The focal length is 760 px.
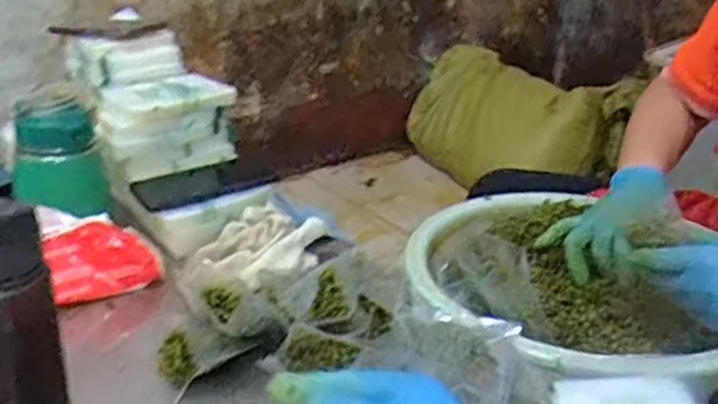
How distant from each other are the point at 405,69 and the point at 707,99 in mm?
1296

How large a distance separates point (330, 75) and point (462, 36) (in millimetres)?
652

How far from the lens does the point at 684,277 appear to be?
669 millimetres

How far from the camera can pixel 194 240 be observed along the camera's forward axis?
2.815 feet

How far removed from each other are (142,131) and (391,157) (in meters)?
1.243

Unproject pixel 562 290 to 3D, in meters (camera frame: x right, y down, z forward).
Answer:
(0.229, 0.100, 0.853)

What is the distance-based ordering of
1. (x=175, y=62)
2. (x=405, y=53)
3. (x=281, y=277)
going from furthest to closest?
(x=405, y=53) → (x=175, y=62) → (x=281, y=277)

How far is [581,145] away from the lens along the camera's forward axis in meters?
2.257

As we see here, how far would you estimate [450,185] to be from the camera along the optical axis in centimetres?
203.3

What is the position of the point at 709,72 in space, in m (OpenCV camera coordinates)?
(0.413, -0.153, 0.894)

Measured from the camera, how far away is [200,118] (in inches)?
36.87

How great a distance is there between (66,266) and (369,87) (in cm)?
152.3

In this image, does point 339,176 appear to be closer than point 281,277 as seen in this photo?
No

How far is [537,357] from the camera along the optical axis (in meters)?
0.661

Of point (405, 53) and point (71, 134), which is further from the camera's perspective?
point (405, 53)

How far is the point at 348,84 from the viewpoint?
216.5cm

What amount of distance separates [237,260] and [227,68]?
128.8 cm

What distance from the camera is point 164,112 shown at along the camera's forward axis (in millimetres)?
866

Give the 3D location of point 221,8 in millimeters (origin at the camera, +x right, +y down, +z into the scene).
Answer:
(-345, -485, 1897)

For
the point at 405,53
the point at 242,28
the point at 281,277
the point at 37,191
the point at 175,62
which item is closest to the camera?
the point at 281,277

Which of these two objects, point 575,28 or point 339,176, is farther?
point 575,28

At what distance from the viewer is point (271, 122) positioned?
6.932ft

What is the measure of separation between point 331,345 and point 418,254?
23.5 centimetres
